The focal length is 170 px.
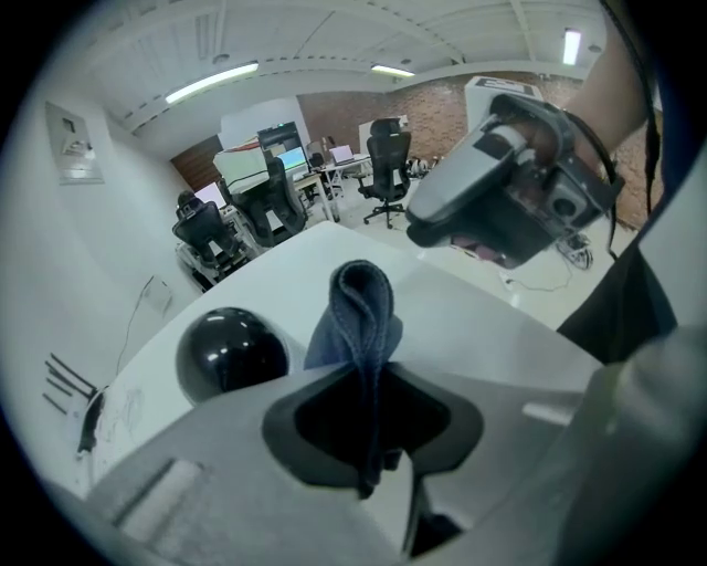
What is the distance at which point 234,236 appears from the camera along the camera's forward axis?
1626 millimetres

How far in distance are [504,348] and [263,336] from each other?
19.1 cm

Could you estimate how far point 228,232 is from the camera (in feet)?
4.941

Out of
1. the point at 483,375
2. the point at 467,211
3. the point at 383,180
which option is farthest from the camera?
the point at 383,180

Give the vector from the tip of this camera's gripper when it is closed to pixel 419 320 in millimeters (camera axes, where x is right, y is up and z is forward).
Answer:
(53, 12, 56)

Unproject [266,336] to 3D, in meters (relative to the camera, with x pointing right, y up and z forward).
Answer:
(-0.050, -0.030, 0.080)

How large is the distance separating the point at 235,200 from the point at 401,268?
1.397 meters

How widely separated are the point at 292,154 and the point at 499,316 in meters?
2.546

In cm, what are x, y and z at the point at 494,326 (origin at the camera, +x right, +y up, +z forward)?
(13.3, -4.6, 13.7)

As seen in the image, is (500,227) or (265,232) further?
(265,232)

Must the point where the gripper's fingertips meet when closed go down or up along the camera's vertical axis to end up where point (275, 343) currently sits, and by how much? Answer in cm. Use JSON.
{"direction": "up", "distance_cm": 1.9}

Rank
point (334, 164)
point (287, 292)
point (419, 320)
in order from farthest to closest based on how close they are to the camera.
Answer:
point (334, 164) → point (287, 292) → point (419, 320)

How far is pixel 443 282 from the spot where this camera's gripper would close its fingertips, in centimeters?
13.7

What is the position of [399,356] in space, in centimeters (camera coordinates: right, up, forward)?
(3.5, -7.0, 14.3)

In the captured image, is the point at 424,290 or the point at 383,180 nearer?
the point at 424,290

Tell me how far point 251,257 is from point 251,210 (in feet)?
3.940

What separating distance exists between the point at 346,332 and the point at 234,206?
59.45 inches

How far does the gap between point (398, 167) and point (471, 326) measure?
183.5 centimetres

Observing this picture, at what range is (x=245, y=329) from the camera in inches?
2.88

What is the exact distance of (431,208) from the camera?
0.292ft

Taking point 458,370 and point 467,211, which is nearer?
point 467,211

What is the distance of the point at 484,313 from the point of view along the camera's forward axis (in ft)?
0.494

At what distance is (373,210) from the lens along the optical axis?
2283mm

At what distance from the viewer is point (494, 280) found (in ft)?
3.383

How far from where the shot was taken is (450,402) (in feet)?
0.197

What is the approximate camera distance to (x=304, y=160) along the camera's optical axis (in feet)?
6.095

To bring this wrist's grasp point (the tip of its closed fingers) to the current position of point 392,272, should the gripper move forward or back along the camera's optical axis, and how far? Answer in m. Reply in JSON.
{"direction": "forward", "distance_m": 0.119}
